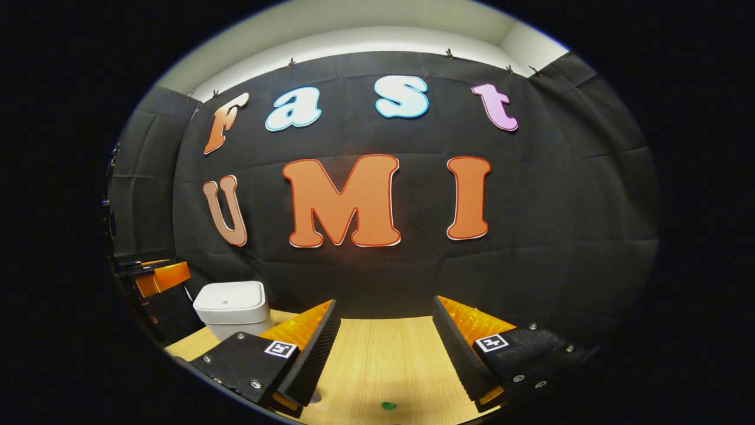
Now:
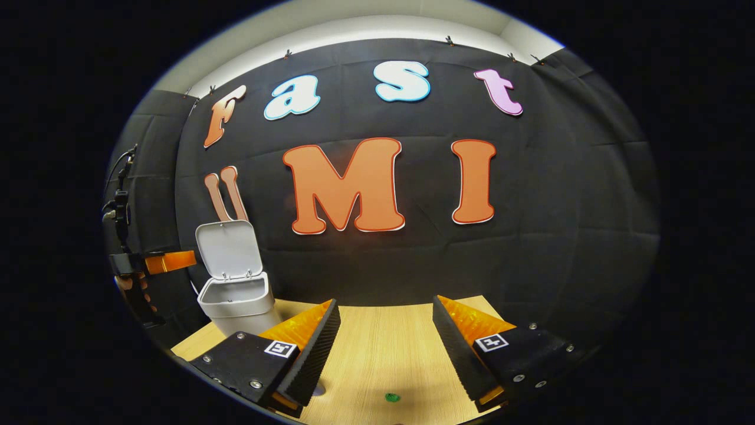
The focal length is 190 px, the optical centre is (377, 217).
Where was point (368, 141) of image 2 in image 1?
[367, 157]
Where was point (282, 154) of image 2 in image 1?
[282, 167]
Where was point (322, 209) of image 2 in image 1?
[319, 224]
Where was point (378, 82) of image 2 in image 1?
[379, 98]
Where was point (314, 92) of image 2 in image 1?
[316, 106]
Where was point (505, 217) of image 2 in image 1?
[499, 232]
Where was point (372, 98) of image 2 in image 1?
[372, 113]
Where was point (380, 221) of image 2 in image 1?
[376, 237]
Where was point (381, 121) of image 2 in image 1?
[380, 137]
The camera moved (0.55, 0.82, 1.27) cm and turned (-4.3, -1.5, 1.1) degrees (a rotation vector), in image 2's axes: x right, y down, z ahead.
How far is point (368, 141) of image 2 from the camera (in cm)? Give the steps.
In image 1: (367, 157)
Lens distortion: too large to triangulate
Depth: about 53.3 cm
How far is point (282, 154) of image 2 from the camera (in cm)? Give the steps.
In image 1: (282, 167)
Lens distortion: too large to triangulate
Depth: about 56.3 cm
